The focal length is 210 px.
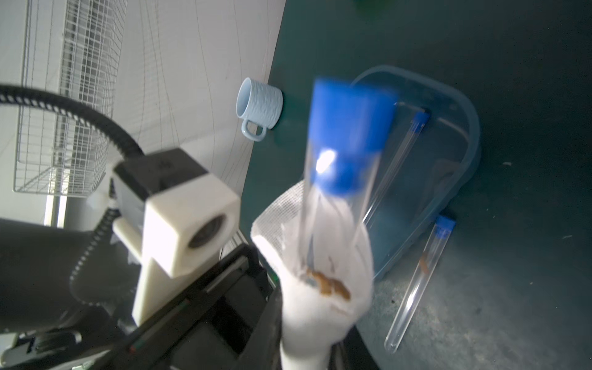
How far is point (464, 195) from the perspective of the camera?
0.211m

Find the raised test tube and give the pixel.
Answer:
(343, 153)

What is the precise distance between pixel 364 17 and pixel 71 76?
56.4 centimetres

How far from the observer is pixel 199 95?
546 millimetres

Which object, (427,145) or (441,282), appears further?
(427,145)

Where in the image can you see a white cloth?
(319, 313)

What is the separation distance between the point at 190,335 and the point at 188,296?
0.015 m

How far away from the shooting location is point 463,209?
210mm

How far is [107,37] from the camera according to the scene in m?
0.423

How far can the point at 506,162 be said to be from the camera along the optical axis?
7.48 inches

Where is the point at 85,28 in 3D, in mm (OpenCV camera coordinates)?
(-418, -274, 400)

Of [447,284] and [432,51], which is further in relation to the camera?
[432,51]

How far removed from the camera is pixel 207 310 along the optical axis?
0.097m

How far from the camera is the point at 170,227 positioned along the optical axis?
0.075 meters

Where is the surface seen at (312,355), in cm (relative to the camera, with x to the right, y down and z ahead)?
(0.4, 5.1, 6.5)

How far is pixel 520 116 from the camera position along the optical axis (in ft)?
0.616

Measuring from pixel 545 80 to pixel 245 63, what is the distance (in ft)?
1.941

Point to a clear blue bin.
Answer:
[461, 134]

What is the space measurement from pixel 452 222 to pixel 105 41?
0.667m

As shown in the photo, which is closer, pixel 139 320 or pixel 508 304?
pixel 139 320
